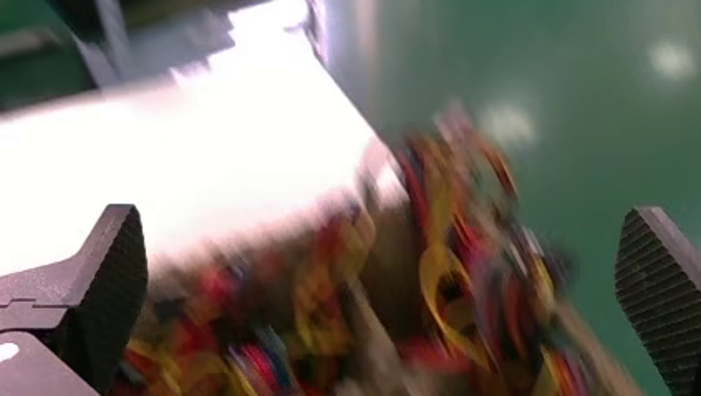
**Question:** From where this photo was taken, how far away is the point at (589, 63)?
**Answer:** 2.38 m

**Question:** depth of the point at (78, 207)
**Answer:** 0.85 m

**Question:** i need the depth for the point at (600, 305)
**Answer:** 1.61 m

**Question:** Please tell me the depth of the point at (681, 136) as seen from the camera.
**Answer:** 2.06 m

